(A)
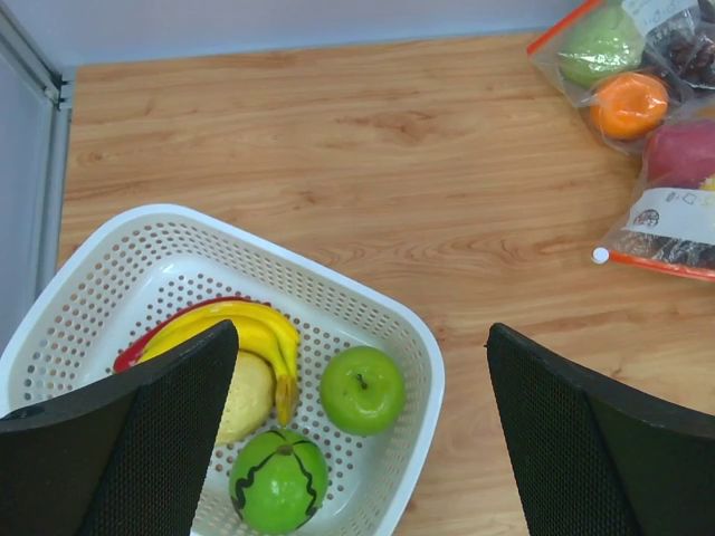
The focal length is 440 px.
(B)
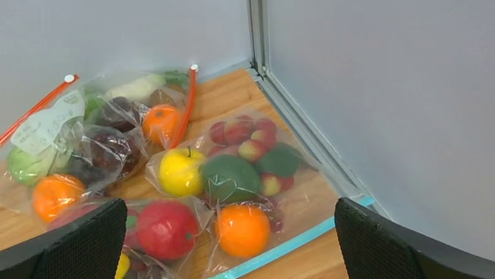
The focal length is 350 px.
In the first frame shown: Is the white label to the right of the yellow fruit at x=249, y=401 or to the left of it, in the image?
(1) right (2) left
(1) right
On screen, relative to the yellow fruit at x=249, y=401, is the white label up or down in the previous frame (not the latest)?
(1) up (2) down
(1) up
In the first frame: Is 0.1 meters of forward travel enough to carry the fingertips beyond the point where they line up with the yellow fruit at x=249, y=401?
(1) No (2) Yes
(2) Yes
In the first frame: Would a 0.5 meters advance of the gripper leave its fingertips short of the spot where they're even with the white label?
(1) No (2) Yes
(1) No
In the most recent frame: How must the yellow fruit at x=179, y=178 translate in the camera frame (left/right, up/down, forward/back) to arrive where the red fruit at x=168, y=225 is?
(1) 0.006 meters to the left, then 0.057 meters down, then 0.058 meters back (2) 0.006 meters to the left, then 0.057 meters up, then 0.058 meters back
(1) 0.006 meters to the left, then 0.057 meters down, then 0.058 meters back
